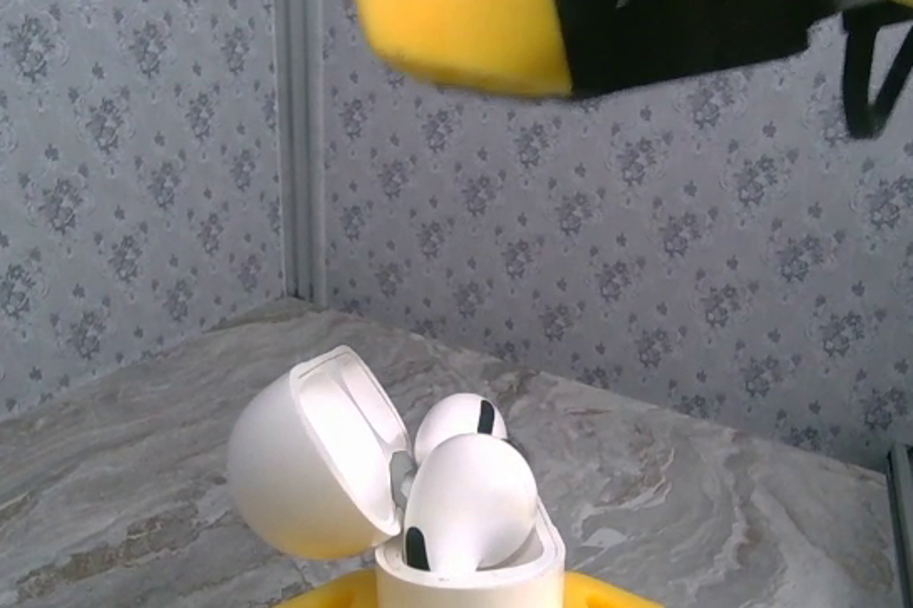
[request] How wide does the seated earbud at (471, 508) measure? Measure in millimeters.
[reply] 14 millimeters
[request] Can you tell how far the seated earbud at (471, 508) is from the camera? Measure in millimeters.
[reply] 69 millimeters
